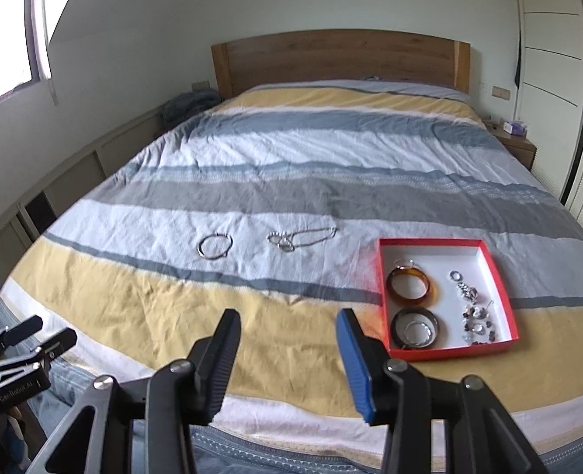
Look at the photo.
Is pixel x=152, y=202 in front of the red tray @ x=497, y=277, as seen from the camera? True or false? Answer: false
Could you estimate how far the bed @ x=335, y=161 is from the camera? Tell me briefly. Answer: About 756 millimeters.
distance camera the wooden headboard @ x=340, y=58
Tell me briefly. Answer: Roughly 1508 millimeters from the viewpoint.
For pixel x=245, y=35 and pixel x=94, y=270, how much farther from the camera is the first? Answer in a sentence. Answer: I'd say 1059 millimeters.
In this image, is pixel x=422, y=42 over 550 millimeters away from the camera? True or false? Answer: true
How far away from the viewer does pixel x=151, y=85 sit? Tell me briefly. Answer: Somewhere near 1622 millimeters.
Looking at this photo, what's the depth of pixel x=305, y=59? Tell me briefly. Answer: Roughly 1564 millimeters.
